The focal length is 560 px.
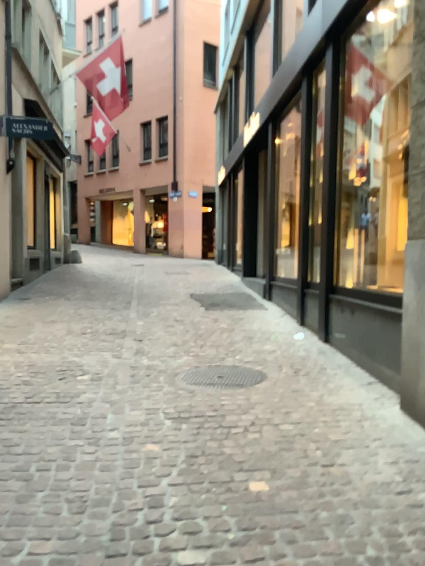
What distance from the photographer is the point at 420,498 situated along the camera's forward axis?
8.16 ft

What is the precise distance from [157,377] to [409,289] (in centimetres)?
205

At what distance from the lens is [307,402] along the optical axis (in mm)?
3853

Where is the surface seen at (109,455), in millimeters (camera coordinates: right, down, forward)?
(-549, 923, 2983)

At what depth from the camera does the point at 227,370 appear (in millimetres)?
4661

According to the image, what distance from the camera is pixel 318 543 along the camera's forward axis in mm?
2155

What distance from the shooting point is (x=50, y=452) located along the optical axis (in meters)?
3.00

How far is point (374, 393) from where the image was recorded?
4.04 metres

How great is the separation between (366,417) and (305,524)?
1.38 m

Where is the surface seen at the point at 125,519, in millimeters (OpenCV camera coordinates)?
(-367, 1002, 2355)

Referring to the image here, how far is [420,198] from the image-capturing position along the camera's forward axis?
339 centimetres

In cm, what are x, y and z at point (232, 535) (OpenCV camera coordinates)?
(8, 101, 222)

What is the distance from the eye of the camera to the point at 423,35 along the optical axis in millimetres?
3219

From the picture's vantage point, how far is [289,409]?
3.71 metres

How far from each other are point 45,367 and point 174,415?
1.54 meters

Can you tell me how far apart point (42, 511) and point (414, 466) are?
1.81m
